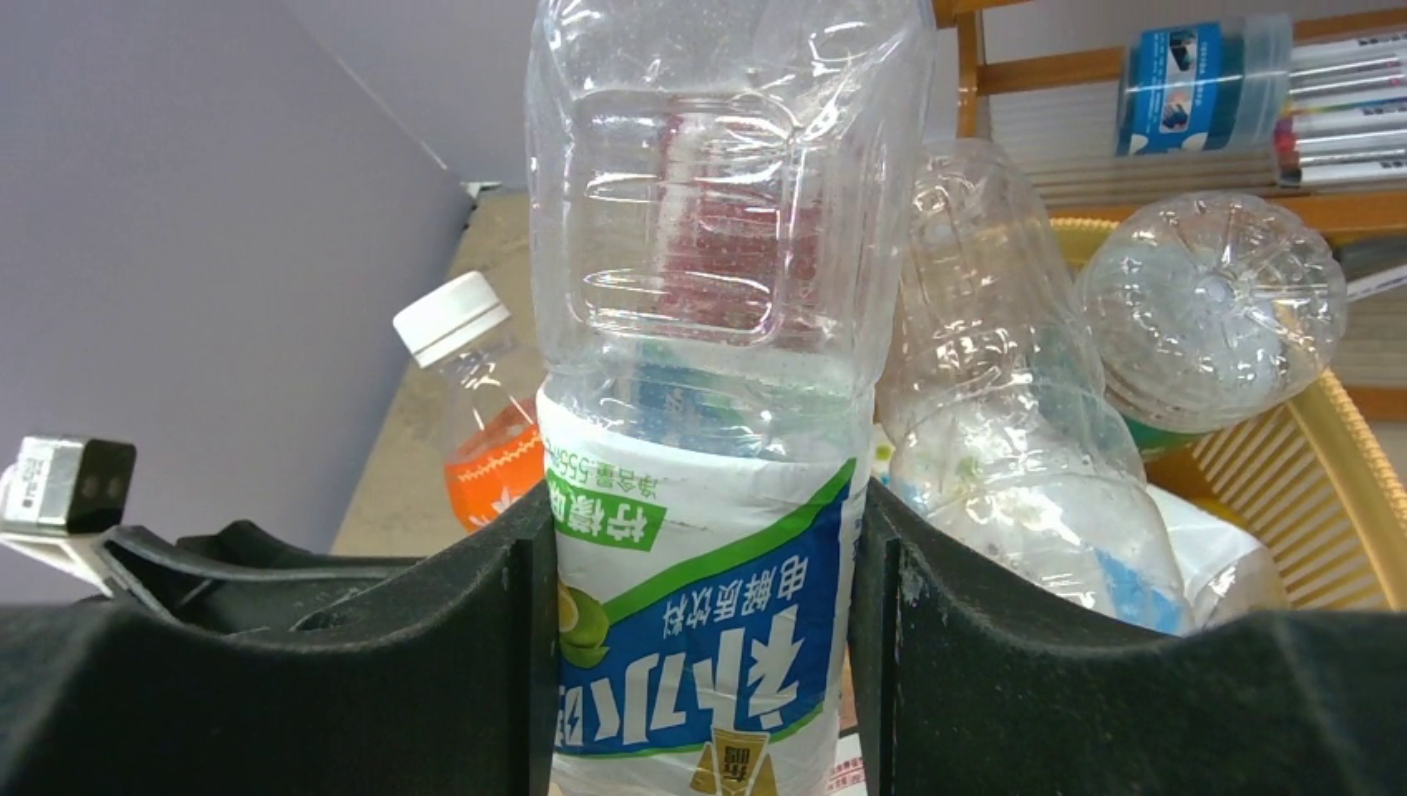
Tell me the distance between the camera and the cap. Give it in millimeters.
210

In the real world, how wide is the cap, in millimeters?
17

How long is the cap please, in millimeters?
29

